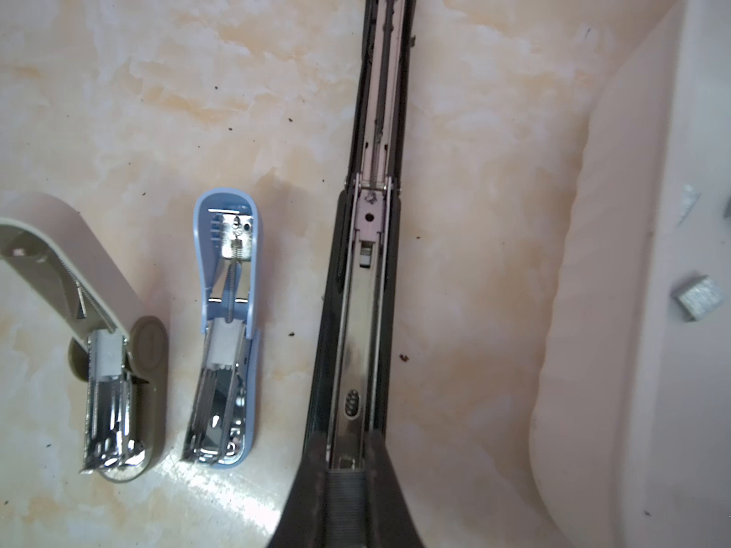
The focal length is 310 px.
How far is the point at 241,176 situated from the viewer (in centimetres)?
16.1

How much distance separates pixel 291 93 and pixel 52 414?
0.195 meters

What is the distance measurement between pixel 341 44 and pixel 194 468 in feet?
0.730

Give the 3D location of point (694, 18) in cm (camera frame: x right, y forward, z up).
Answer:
(10.9, 11.1, 8.0)

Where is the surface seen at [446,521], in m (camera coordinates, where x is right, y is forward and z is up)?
(0.034, 0.136, -0.101)

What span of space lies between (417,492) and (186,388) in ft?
0.379

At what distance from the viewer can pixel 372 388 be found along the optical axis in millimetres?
117

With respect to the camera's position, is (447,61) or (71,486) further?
(447,61)

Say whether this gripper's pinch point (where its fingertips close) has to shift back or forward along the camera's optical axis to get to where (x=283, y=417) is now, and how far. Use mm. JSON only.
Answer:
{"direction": "forward", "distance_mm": 47}

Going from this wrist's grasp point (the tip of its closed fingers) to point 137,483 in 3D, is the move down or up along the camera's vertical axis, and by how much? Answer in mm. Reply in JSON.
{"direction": "down", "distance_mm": 39}

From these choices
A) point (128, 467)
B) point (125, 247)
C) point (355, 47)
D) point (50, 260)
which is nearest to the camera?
point (50, 260)

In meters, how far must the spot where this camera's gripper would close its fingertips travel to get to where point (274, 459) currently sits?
0.062

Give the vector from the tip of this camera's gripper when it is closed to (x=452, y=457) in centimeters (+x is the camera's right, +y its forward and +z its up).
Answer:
(4.7, 4.7, -2.7)

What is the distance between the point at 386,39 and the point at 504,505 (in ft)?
0.676

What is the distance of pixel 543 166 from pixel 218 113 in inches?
7.07

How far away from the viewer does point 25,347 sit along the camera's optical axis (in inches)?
5.45

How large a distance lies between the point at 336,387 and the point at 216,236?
0.078 metres

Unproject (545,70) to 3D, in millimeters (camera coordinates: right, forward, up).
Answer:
(100, 181, 108)

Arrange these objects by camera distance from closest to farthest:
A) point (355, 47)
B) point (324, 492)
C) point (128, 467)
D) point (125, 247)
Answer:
point (324, 492) < point (128, 467) < point (125, 247) < point (355, 47)

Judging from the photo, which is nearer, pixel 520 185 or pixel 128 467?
pixel 128 467

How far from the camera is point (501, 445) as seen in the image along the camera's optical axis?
143 mm

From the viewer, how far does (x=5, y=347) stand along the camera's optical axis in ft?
0.452

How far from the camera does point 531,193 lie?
0.548ft

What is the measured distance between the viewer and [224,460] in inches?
5.07

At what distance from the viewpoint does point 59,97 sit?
6.44 inches

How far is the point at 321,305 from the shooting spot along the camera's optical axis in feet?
0.493
